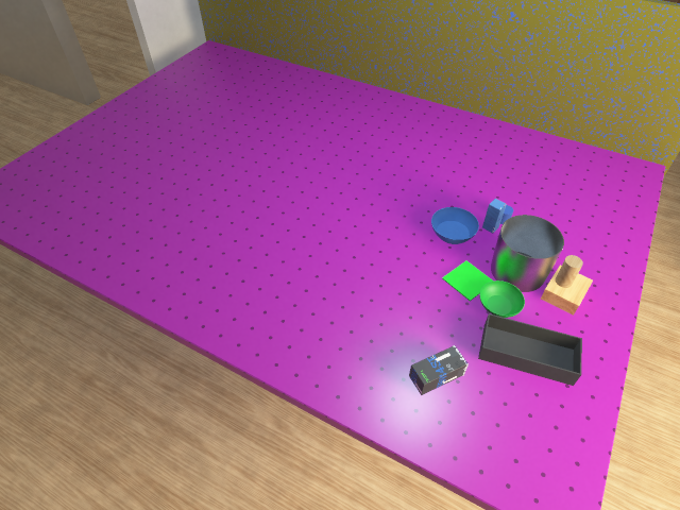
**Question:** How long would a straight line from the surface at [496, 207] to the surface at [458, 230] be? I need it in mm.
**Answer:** 103

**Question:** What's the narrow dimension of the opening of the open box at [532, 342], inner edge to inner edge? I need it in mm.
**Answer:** 75

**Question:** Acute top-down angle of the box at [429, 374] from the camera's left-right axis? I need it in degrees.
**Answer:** 26

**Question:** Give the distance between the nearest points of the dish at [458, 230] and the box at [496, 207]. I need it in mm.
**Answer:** 20

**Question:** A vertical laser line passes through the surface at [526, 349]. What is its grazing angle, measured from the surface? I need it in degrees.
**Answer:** 90

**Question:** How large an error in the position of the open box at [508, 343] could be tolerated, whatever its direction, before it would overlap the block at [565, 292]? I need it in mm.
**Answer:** 83

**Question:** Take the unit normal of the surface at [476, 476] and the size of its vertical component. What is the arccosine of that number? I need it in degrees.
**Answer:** 0

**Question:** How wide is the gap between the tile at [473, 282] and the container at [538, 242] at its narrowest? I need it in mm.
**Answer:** 8

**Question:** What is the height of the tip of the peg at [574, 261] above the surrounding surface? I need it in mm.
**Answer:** 63

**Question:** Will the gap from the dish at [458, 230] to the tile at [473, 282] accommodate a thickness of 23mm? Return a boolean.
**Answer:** True

